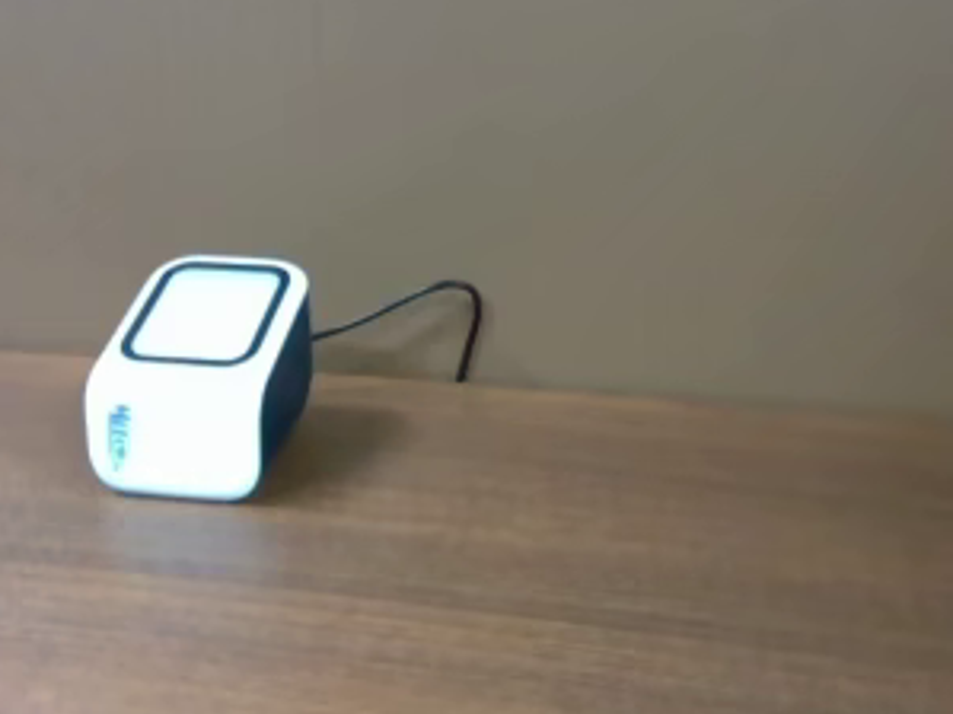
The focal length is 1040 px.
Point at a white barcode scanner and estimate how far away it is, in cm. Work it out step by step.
Pixel: (202, 371)
Edge pixels: (92, 369), (309, 384)
Apparent size = sqrt((309 - 92)^2 + (384 - 369)^2) = 218 px
Physical size: about 10.6 cm
Distance = focal length * physical size / apparent size = 1040 * 10.6 / 218 = 50.6 cm
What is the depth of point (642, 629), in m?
0.415
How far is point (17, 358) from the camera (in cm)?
66.1
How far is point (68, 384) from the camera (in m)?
0.625
